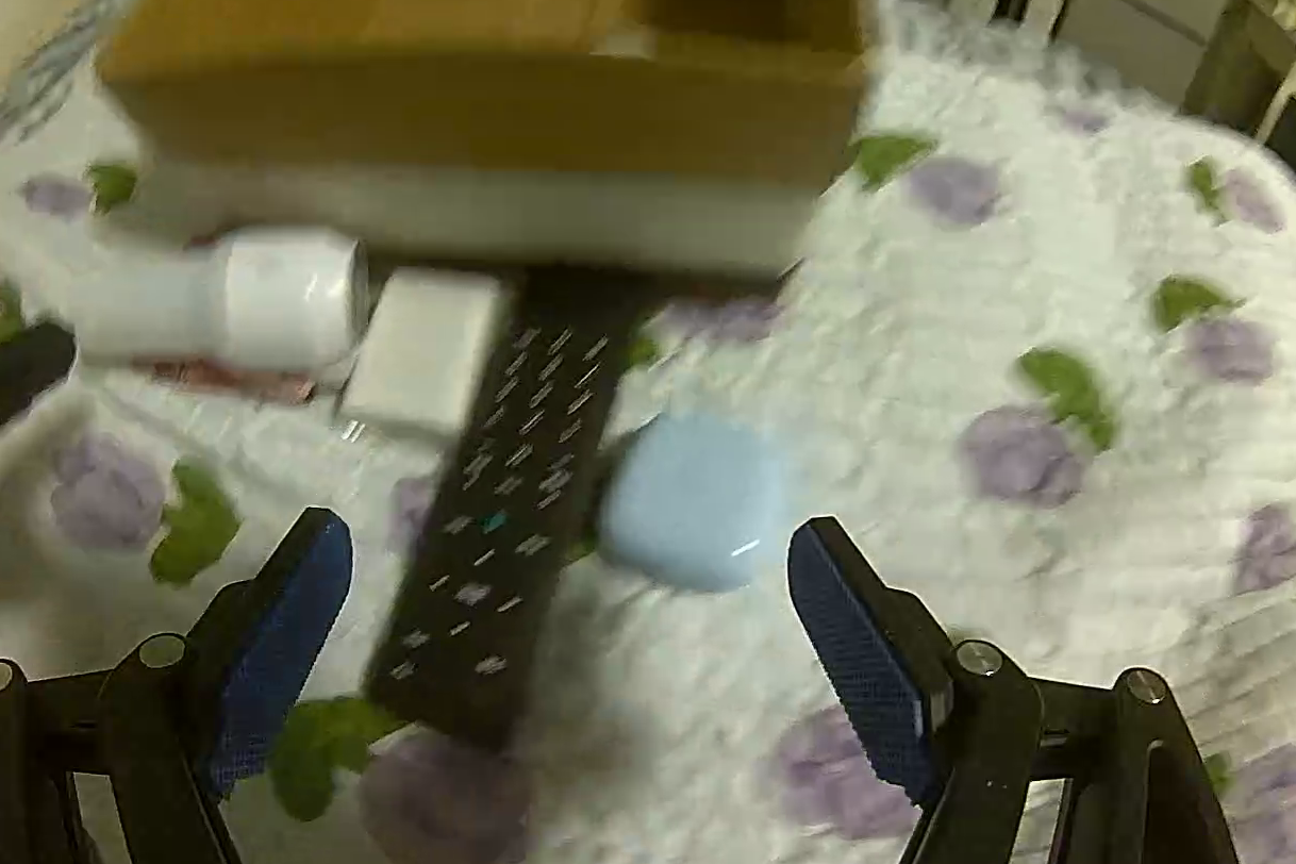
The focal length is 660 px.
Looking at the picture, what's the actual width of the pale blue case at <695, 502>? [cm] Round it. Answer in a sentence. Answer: The width across the pale blue case at <695, 502> works out to 5 cm.
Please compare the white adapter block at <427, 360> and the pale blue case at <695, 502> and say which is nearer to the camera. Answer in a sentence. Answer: Between the white adapter block at <427, 360> and the pale blue case at <695, 502>, the one closer to the camera is the pale blue case.
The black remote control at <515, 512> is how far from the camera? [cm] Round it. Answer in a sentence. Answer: The black remote control at <515, 512> is at a depth of 17 cm.
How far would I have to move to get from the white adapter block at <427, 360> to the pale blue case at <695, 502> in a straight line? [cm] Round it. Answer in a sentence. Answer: The pale blue case at <695, 502> lies at a distance from the white adapter block at <427, 360> of about 9 cm.
